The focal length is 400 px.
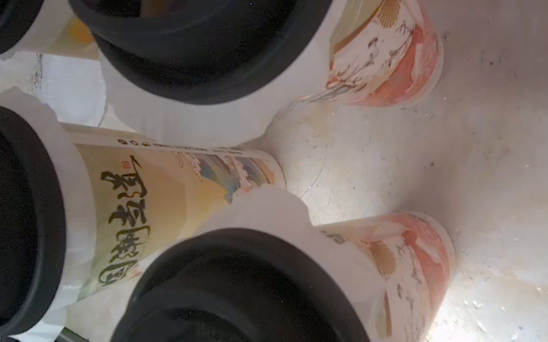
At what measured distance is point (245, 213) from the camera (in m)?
0.123

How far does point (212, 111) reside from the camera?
0.131 metres

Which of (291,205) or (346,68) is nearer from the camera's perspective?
(291,205)

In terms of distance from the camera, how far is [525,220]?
217 millimetres

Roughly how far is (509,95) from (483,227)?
78mm

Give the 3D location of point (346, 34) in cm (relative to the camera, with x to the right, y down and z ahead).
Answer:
(2.4, -4.1, 12.7)

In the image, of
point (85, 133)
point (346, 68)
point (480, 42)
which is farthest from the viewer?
point (480, 42)

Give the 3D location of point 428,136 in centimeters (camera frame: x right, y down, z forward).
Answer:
(10.3, -2.2, 25.1)

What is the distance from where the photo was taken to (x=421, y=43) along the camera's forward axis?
191 millimetres

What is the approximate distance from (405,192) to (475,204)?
0.047 meters

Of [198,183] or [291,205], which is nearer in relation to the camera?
[291,205]

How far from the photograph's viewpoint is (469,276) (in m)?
0.237

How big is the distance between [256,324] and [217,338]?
0.014 metres

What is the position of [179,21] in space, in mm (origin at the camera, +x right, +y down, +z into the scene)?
(-21, -34, 104)

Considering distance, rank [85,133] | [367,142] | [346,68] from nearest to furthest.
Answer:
[346,68] → [85,133] → [367,142]

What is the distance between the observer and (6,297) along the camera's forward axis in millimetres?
180

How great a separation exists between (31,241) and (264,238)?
0.109 m

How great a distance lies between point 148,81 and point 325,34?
5.3cm

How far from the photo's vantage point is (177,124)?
14.0 centimetres

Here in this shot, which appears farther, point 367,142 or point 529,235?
point 367,142

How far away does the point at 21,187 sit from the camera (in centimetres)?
17.5

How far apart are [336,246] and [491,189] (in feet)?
0.537

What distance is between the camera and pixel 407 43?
0.174 meters
